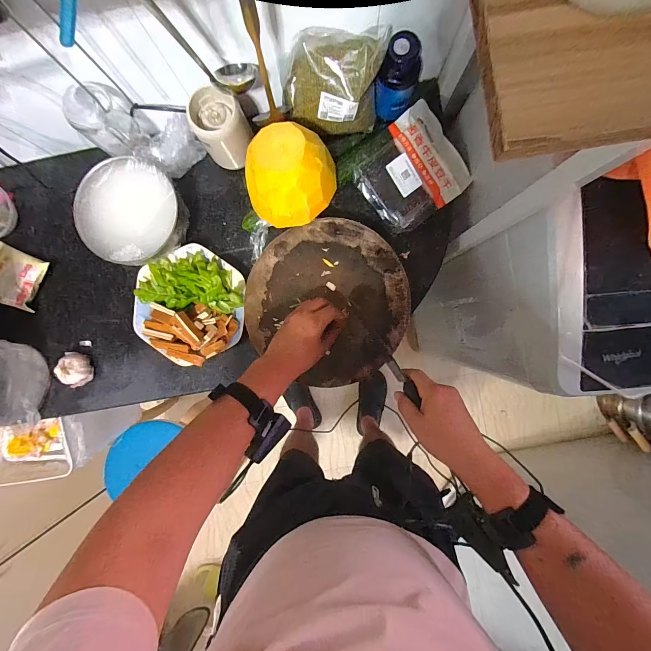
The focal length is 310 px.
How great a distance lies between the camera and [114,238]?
1.680 ft

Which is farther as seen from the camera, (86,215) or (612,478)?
(612,478)

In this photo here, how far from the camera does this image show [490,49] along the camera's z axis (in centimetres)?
19.2

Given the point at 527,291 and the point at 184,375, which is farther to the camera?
the point at 184,375

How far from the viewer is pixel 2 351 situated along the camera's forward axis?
0.545 metres

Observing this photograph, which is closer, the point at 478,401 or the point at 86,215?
the point at 86,215

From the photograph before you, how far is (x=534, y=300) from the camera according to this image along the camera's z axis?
466 mm

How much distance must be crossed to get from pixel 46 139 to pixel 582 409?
77.60 inches

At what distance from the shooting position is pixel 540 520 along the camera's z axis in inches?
12.63

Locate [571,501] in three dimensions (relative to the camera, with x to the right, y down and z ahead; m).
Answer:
(1.084, 0.778, 1.380)

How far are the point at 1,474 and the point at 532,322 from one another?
3.800 feet

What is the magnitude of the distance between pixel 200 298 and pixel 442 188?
1.523 feet

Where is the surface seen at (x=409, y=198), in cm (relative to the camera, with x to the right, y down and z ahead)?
(14.8, -22.3, 55.0)

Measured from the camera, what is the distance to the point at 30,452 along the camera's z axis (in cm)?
74.8

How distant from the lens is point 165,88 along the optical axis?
0.483 m

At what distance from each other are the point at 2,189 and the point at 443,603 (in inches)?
36.57

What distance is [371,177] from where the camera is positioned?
533mm

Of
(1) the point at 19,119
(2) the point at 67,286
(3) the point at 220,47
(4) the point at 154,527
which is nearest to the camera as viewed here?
(4) the point at 154,527

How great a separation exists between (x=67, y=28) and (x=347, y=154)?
40.4cm

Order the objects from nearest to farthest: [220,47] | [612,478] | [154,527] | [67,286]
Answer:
[154,527] < [220,47] < [67,286] < [612,478]

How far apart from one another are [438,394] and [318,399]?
103.2 cm

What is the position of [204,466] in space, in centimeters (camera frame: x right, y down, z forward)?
(-12.9, 15.1, 33.5)

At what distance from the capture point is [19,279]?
0.569 metres
